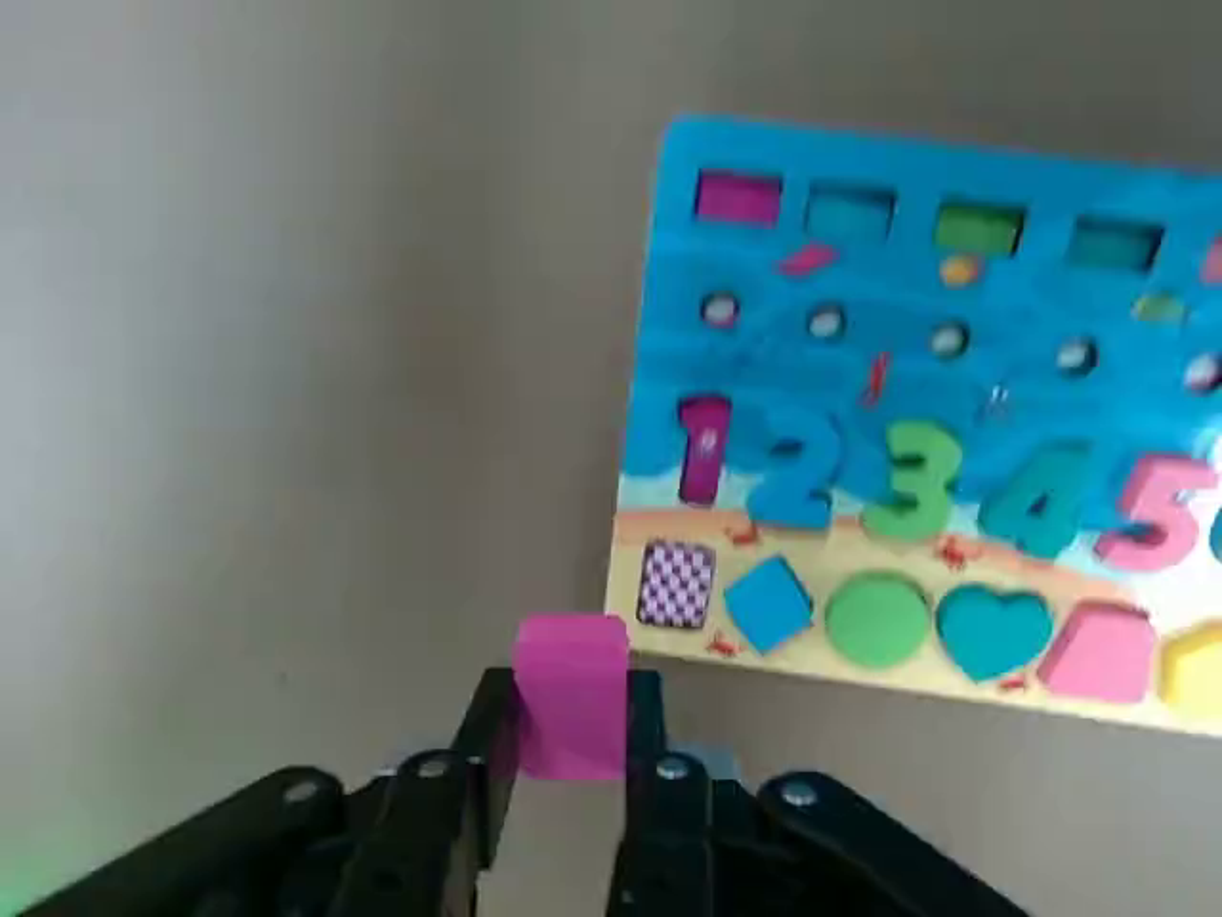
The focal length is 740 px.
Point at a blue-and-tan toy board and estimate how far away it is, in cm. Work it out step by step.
Position in the image: (923, 453)
Edges: (910, 688), (974, 147)
Apparent size = sqrt((974 - 910)^2 + (688 - 147)^2) = 545 px
True size: about 17.4 cm
Distance from the camera = focal length * true size / apparent size = 740 * 17.4 / 545 = 23.6 cm
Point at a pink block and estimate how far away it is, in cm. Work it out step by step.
Position in the image: (569, 658)
Edges: (570, 616), (570, 778)
Apparent size = 778 - 616 = 162 px
True size: about 3.3 cm
Distance from the camera = focal length * true size / apparent size = 740 * 3.3 / 162 = 15.1 cm
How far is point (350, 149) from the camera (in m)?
0.223
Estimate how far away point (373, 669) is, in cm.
28.5
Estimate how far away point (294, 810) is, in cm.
9.9
